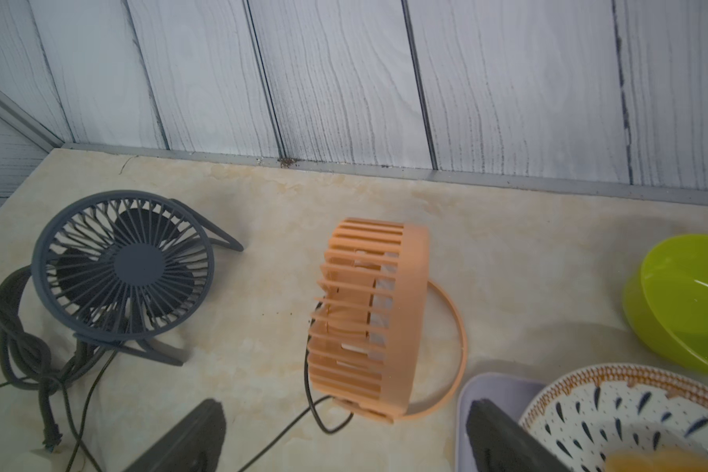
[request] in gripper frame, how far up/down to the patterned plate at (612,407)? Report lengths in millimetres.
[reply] 102 down
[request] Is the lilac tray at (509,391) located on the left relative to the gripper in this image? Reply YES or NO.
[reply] NO.
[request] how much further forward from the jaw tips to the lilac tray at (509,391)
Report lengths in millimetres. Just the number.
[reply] 94
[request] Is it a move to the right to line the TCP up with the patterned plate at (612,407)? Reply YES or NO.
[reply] YES.
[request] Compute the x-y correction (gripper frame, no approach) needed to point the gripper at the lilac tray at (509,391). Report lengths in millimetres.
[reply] 139 right; 115 down
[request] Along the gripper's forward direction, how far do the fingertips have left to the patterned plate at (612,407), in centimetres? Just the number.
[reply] 7.1
